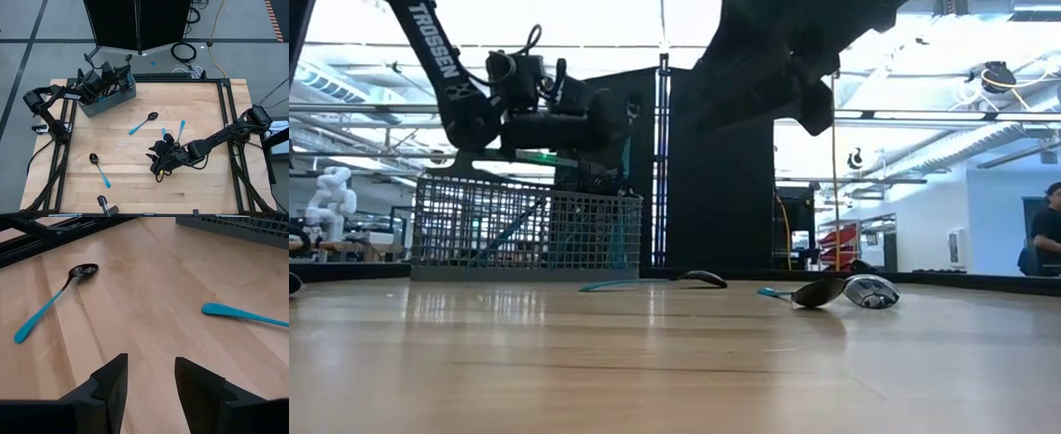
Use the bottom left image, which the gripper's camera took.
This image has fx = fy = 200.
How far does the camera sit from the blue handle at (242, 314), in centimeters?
From where the picture was taken, the blue handle at (242, 314) is about 26.8 cm away.

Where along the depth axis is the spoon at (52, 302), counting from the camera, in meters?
In this image, the depth of the spoon at (52, 302) is roughly 0.334 m.

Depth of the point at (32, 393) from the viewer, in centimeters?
Relative to the camera, the point at (32, 393) sits at a depth of 24.0 cm.

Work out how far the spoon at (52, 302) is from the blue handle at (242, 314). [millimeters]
Measured in 3D, the distance from the spoon at (52, 302) to the blue handle at (242, 314) is 301 mm.

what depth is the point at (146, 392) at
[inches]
The distance between the lens and the point at (146, 392) is 9.0 in.

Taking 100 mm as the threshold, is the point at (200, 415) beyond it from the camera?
no

